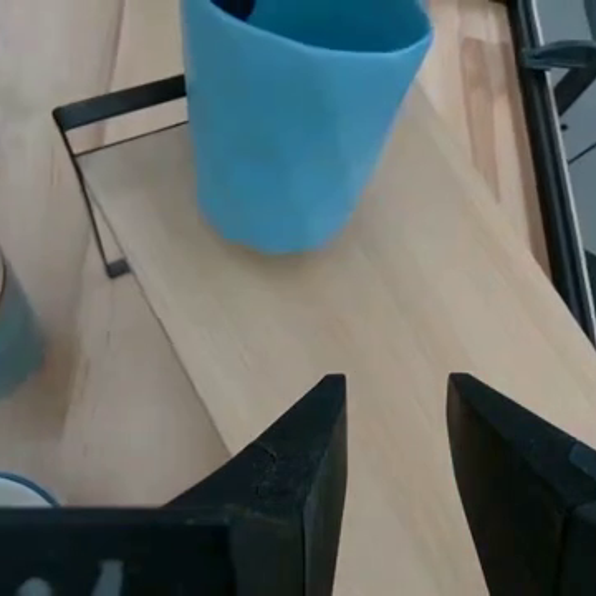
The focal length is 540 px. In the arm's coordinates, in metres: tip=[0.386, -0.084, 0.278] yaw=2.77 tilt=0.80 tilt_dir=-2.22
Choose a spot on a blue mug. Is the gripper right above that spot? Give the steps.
Blue mug: pixel (298, 115)
Spot straight below the gripper: (252, 486)
Offset right in the picture ≈ -0.018 m (as if seen from straight overhead; perspective puts the point's pixel right of the landing spot)
Offset up in the picture ≈ 0.106 m
Picture right, in the arm's axes = (cos(yaw), sin(yaw)) = (cos(2.77), sin(2.77)) = (-0.932, 0.363)
Picture up, in the arm's axes = (-sin(yaw), cos(yaw)) = (-0.363, -0.932)
Move = offset right · picture right + offset up · picture up = -0.018 · (-0.932, 0.363) + 0.106 · (-0.363, -0.932) = (-0.022, -0.105) m
Target = tip + move = (0.386, -0.084) + (-0.022, -0.105) = (0.364, -0.189) m
Length of the move = √((-0.022)² + (-0.105)²) = 0.107 m
Lined up (within 0.02 m)? 0.107 ≥ 0.02, so no
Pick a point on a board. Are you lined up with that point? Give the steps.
Board: pixel (373, 315)
Spot straight below the gripper: (252, 486)
Offset right in the picture ≈ 0.040 m
Offset up in the picture ≈ 0.074 m
Picture right, in the arm's axes = (cos(yaw), sin(yaw)) = (cos(2.77), sin(2.77)) = (-0.932, 0.363)
Picture up, in the arm's axes = (-sin(yaw), cos(yaw)) = (-0.363, -0.932)
Move = offset right · picture right + offset up · picture up = 0.040 · (-0.932, 0.363) + 0.074 · (-0.363, -0.932) = (-0.064, -0.054) m
Target = tip + move = (0.386, -0.084) + (-0.064, -0.054) = (0.322, -0.138) m
Length of the move = √((-0.064)² + (-0.054)²) = 0.084 m
Lined up (within 0.02 m)? 0.084 ≥ 0.02, so no
